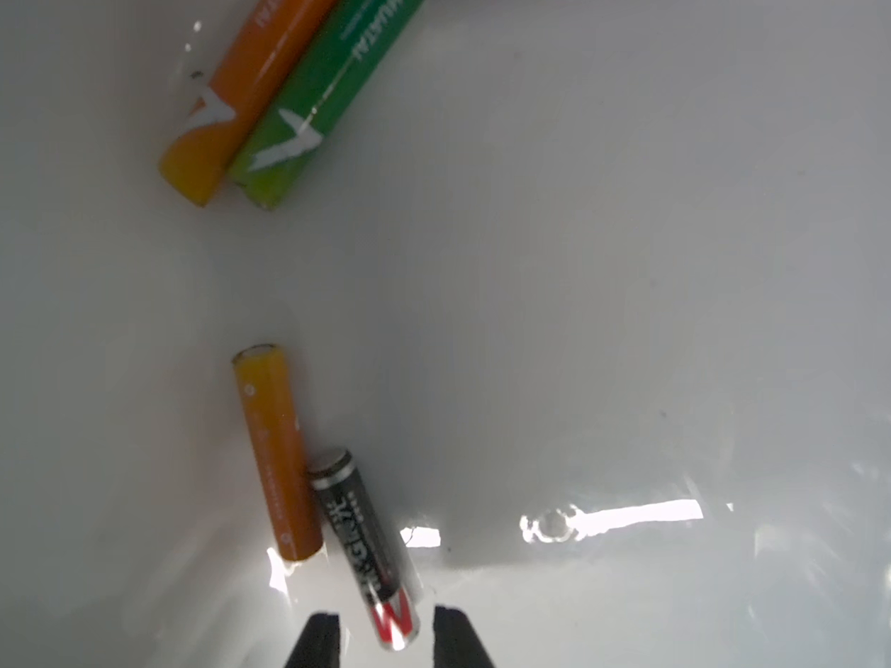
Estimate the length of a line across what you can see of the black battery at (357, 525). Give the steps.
Actual span ≈ 4.6 cm
Opposite edges: (325, 451), (409, 641)
Span in pixels = sqrt((409 - 325)^2 + (641 - 451)^2) = 208 px
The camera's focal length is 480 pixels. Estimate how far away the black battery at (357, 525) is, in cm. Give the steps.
Distance = focal length * actual span / span in pixels = 480 * 4.6 / 208 = 10.6 cm
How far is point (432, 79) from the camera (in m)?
0.079
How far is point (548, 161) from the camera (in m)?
0.081
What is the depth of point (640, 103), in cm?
7.7
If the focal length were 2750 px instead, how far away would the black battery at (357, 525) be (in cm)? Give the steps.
Distance = focal length * actual span / span in pixels = 2750 * 4.6 / 208 = 60.8 cm
